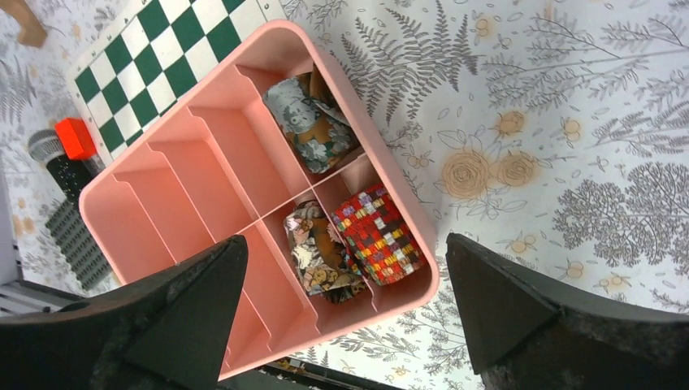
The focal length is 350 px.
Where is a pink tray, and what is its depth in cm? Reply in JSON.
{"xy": [209, 180], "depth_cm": 36.8}
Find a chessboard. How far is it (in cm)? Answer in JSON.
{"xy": [168, 38], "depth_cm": 40.3}
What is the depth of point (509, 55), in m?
0.282
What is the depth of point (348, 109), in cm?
24.6
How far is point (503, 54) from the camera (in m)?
0.284
